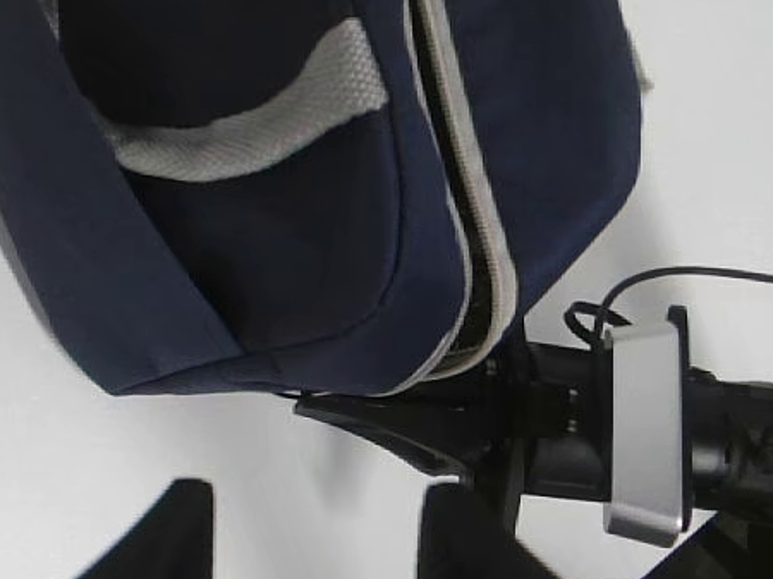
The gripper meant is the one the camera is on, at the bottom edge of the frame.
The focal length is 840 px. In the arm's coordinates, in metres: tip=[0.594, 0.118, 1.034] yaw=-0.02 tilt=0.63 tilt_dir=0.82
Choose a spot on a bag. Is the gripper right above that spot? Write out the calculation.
Bag: at (313, 181)
Spot straight below the gripper: (37, 474)
Offset right in the picture ≈ 0.027 m
Offset up in the picture ≈ 0.078 m
Picture right, in the arm's axes = (cos(yaw), sin(yaw)) = (cos(-0.02), sin(-0.02)) = (1.000, -0.020)
Picture up, in the arm's axes = (-sin(yaw), cos(yaw)) = (0.020, 1.000)
Move = offset right × picture right + offset up × picture up = 0.027 × (1.000, -0.020) + 0.078 × (0.020, 1.000) = (0.029, 0.077) m
Goal = tip + move = (0.594, 0.118) + (0.029, 0.077) = (0.623, 0.195) m
Distance to move = √(0.029² + 0.077²) = 0.082 m
Lined up (within 0.02 m)? 0.082 ≥ 0.02, so no
